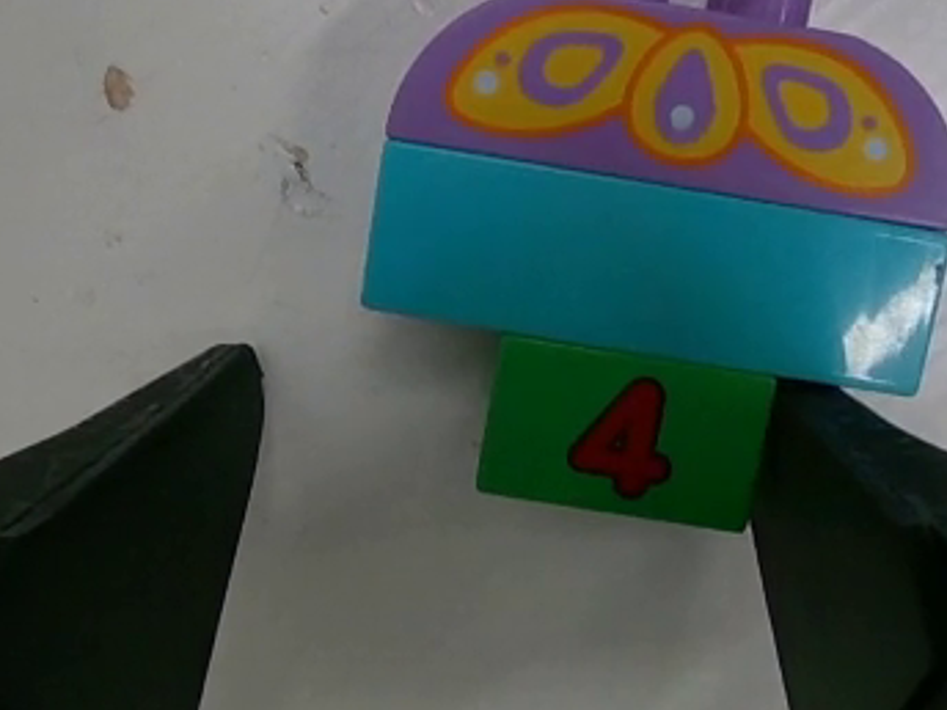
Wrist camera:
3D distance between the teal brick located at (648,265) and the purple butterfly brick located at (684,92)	0.019 m
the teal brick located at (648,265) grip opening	0.018 m
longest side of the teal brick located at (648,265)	0.061 m
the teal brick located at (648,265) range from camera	0.115 m
